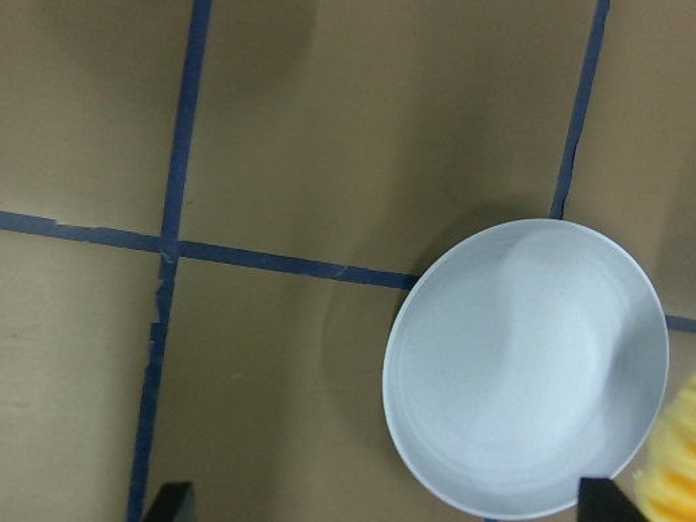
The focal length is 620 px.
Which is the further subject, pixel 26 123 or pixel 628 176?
pixel 628 176

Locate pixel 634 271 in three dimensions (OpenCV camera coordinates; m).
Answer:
(0.188, 0.007, 0.415)

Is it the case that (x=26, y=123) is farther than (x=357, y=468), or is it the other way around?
(x=357, y=468)

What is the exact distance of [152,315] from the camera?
0.37 metres

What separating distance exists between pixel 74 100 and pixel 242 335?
0.17 metres

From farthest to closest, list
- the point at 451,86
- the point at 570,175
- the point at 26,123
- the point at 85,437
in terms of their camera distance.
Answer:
the point at 570,175 > the point at 451,86 > the point at 85,437 > the point at 26,123

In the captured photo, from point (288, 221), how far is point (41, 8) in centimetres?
17.9

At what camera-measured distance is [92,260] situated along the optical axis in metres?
0.36

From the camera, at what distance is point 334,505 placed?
0.41 m

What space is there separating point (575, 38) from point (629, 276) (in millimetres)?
160

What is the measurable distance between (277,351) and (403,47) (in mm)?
204

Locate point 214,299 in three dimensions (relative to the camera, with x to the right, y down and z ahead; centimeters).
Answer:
(-8.1, 2.3, 37.8)

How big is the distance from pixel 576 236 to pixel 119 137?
0.940 feet

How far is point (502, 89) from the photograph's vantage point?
1.327 ft

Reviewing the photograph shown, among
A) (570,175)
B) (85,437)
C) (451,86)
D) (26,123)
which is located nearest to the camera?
(26,123)

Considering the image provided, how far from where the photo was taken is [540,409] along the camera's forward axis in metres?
0.44

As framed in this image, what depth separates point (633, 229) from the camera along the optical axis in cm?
44.0

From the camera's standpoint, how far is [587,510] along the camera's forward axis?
0.14 m

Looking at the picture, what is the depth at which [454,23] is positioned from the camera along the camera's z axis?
0.39m

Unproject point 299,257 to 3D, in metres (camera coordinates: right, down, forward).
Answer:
(-0.030, -0.002, 0.388)

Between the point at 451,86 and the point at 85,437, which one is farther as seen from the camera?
the point at 451,86

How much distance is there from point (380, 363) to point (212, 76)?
0.678 ft

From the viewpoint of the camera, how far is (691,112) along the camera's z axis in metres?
0.44
